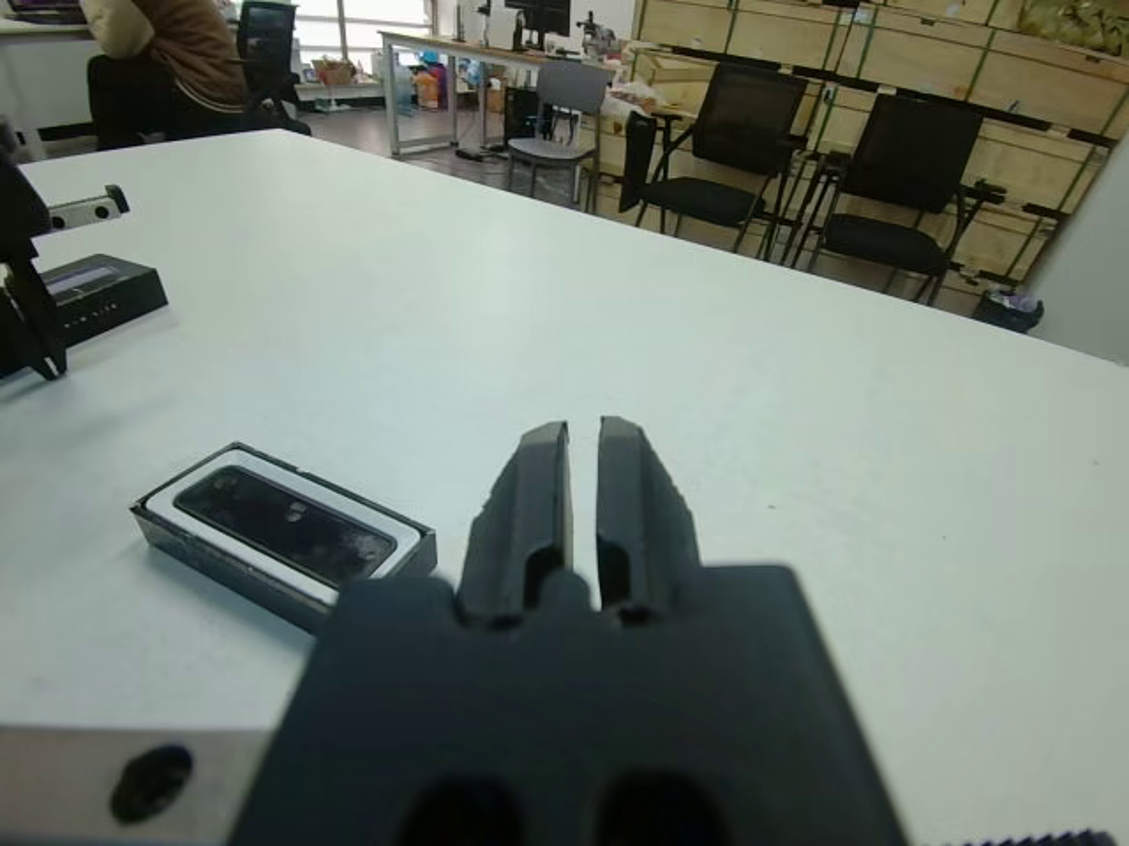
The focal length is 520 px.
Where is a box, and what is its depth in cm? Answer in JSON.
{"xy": [179, 531], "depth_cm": 19.2}
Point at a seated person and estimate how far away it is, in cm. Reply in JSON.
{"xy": [168, 53], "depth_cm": 178.6}
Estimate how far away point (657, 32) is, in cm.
243.6
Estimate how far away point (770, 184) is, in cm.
234.7
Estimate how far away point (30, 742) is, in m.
0.148
